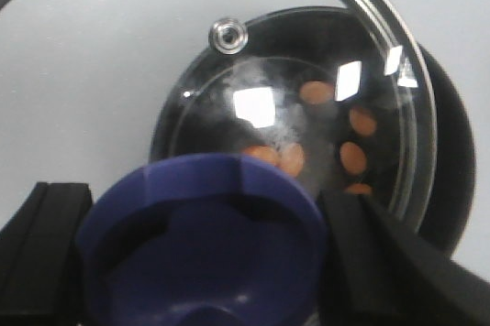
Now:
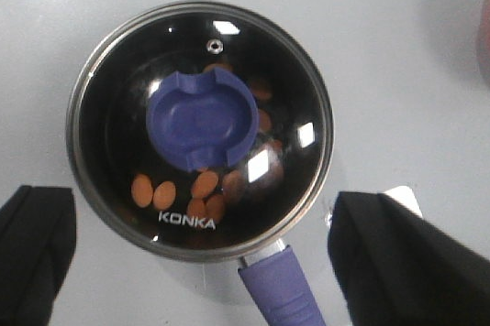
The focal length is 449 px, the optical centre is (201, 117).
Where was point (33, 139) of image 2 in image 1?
[89, 130]
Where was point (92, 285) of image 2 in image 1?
hidden
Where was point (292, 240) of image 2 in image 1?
hidden
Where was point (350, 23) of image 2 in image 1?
[478, 57]
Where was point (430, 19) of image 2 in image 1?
out of view
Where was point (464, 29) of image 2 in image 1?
out of view
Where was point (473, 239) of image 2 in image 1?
out of view
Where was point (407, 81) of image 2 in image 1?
out of view
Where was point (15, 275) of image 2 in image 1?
on the gripper
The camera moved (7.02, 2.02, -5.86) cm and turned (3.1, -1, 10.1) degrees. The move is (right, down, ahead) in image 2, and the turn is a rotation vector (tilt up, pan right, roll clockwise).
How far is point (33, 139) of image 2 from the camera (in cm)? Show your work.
Match in image 1: (89, 130)
Lens distortion: small
Without the rotation = (89, 130) rotated by (-3.1, 1, -10.1) degrees = (103, 173)
Parallax in x = 103 - 33 = 70 px
Pixels from centre = 103 - 201 = -98 px
Depth = (focal length * move right - pixels from centre * move ahead) / parallax = (449 * 7.02 - (-98) * (-5.86)) / 70 = (3151.98 - 574.28) / 70 = 2577.7 / 70 = 36.8 cm
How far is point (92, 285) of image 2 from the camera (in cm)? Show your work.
Match in image 1: hidden, so can't triangulate
Estimated depth ~ 36.0 cm
